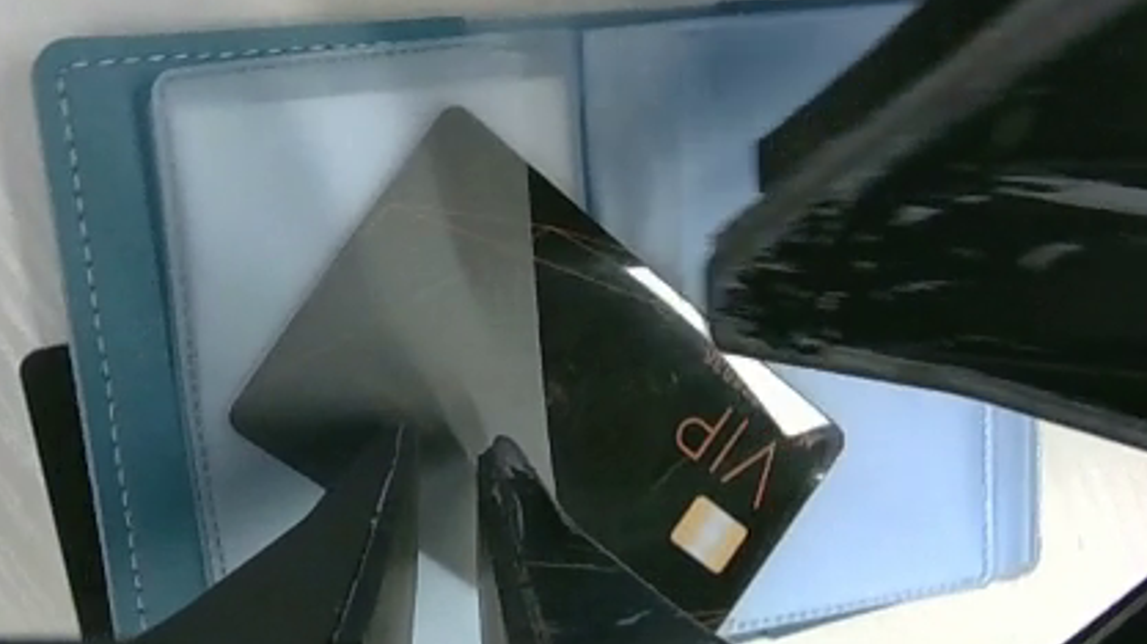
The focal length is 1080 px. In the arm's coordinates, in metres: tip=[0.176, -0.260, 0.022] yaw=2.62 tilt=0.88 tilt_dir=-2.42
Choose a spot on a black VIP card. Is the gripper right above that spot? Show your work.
Black VIP card: at (477, 312)
Where the gripper would land: (421, 456)
Offset right in the picture ≈ 0.008 m
Offset up in the picture ≈ 0.021 m
Picture right, in the arm's axes = (cos(yaw), sin(yaw)) = (cos(2.62), sin(2.62)) = (-0.867, 0.498)
Picture up, in the arm's axes = (-sin(yaw), cos(yaw)) = (-0.498, -0.867)
Move = offset right * picture right + offset up * picture up = 0.008 * (-0.867, 0.498) + 0.021 * (-0.498, -0.867) = (-0.017, -0.014) m
Target = tip + move = (0.176, -0.260) + (-0.017, -0.014) = (0.159, -0.274) m
Length of the move = sqrt((-0.017)^2 + (-0.014)^2) = 0.022 m
Lined up (within 0.02 m)? 0.022 >= 0.02, so no
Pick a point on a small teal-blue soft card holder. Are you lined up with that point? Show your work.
Small teal-blue soft card holder: at (218, 161)
Where the gripper would land: (421, 456)
Offset right in the picture ≈ -0.028 m
Offset up in the picture ≈ 0.041 m
Picture right, in the arm's axes = (cos(yaw), sin(yaw)) = (cos(2.62), sin(2.62)) = (-0.867, 0.498)
Picture up, in the arm's axes = (-sin(yaw), cos(yaw)) = (-0.498, -0.867)
Move = offset right * picture right + offset up * picture up = -0.028 * (-0.867, 0.498) + 0.041 * (-0.498, -0.867) = (0.004, -0.049) m
Target = tip + move = (0.176, -0.260) + (0.004, -0.049) = (0.180, -0.309) m
Length of the move = sqrt(0.004^2 + (-0.049)^2) = 0.049 m
Lined up (within 0.02 m)? 0.049 >= 0.02, so no
